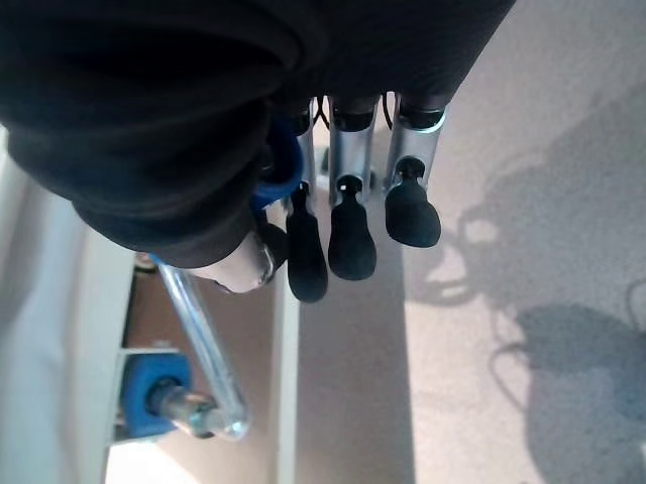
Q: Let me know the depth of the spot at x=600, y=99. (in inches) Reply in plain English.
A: In camera coordinates, the spot at x=600, y=99 has a depth of 15.3 inches.
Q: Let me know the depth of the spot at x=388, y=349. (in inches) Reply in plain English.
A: In camera coordinates, the spot at x=388, y=349 has a depth of 21.4 inches.
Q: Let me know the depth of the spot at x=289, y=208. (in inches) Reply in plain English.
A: In camera coordinates, the spot at x=289, y=208 has a depth of 5.1 inches.
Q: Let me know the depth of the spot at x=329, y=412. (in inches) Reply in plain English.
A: In camera coordinates, the spot at x=329, y=412 has a depth of 22.7 inches.
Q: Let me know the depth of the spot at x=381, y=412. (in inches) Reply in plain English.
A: In camera coordinates, the spot at x=381, y=412 has a depth of 20.7 inches.
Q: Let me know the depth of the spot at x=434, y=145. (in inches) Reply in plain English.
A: In camera coordinates, the spot at x=434, y=145 has a depth of 4.9 inches.
